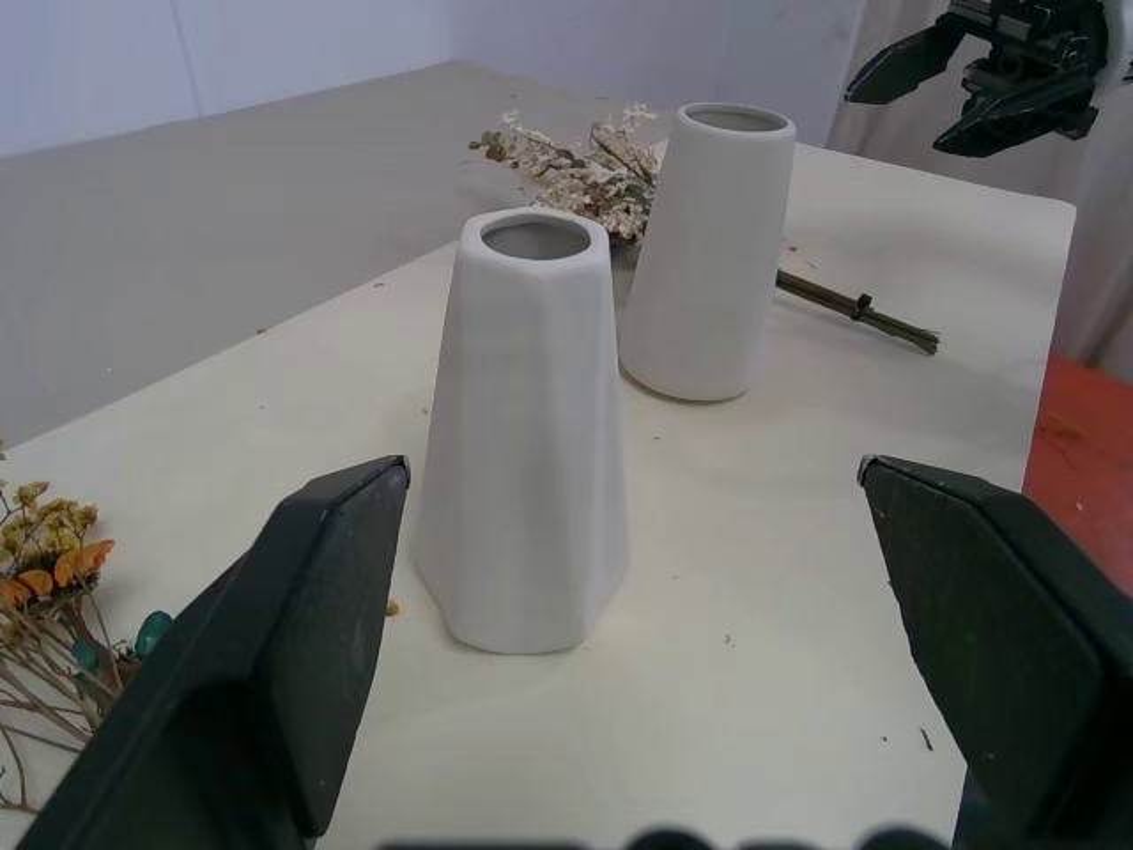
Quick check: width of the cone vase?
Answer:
~2.3 in
